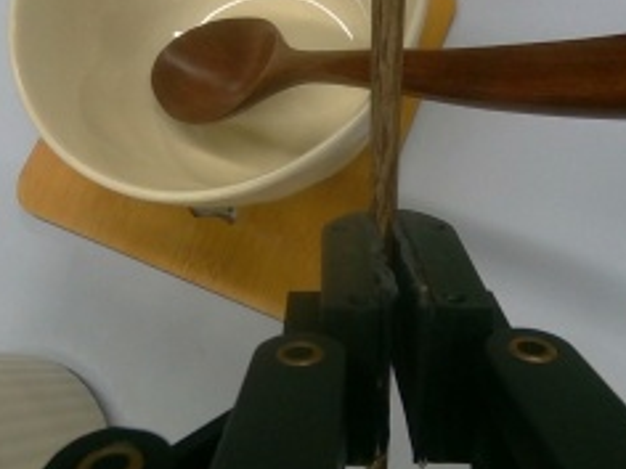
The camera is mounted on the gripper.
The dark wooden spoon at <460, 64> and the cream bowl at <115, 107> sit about 12.2 cm from each other.
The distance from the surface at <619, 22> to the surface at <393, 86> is 15.1 cm.
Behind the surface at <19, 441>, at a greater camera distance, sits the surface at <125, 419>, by 4.8 cm.
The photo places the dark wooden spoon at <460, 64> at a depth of 11.7 cm.
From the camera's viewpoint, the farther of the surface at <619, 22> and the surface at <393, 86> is the surface at <619, 22>.
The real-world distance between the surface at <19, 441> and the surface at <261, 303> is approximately 8.2 cm.
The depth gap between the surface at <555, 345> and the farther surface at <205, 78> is 12.5 cm.
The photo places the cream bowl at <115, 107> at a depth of 19.2 cm.
